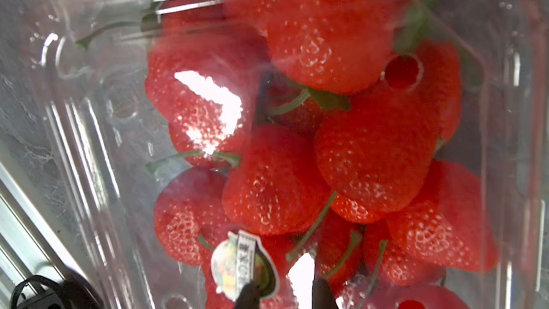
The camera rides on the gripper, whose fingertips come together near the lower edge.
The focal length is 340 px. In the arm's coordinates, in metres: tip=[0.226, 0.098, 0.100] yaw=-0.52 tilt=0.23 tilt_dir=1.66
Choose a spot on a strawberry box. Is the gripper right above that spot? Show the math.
Strawberry box: pixel (328, 121)
Where the gripper would land: (296, 234)
Offset right in the image ≈ 0.009 m
Offset up in the image ≈ 0.040 m
Image right, in the arm's axes = (cos(yaw), sin(yaw)) = (cos(-0.52), sin(-0.52)) = (0.868, -0.497)
Image up, in the arm's axes = (-sin(yaw), cos(yaw)) = (0.497, 0.868)
Move = offset right · image right + offset up · image up = 0.009 · (0.868, -0.497) + 0.040 · (0.497, 0.868) = (0.028, 0.030) m
New position = tip + move = (0.226, 0.098) + (0.028, 0.030) = (0.254, 0.128) m
Length of the move = √(0.028² + 0.030²) = 0.041 m
Lined up (within 0.02 m)? 0.041 ≥ 0.02, so no
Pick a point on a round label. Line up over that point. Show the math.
Round label: pixel (240, 265)
Where the gripper would land: (296, 234)
Offset right in the image ≈ -0.014 m
Offset up in the image ≈ 0.008 m, after correcting for the viewing angle (in raw pixels, the point is below the landing spot)
Image right, in the arm's axes = (cos(yaw), sin(yaw)) = (cos(-0.52), sin(-0.52)) = (0.868, -0.497)
Image up, in the arm's axes = (-sin(yaw), cos(yaw)) = (0.497, 0.868)
Move = offset right · image right + offset up · image up = -0.014 · (0.868, -0.497) + 0.008 · (0.497, 0.868) = (-0.008, 0.014) m
New position = tip + move = (0.226, 0.098) + (-0.008, 0.014) = (0.218, 0.112) m
Length of the move = √((-0.008)² + 0.014²) = 0.016 m
Lined up before the move (within 0.02 m)? 0.016 < 0.02, so yes
